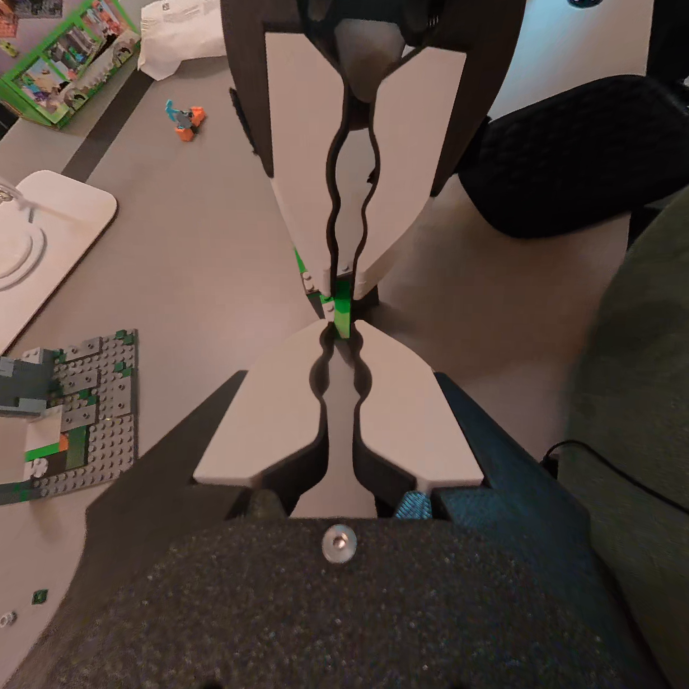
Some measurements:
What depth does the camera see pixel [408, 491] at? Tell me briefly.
Roughly 6.5 cm.
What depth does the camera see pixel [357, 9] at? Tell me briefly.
Roughly 9.4 cm.
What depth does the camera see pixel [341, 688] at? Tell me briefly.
Roughly 3.6 cm.
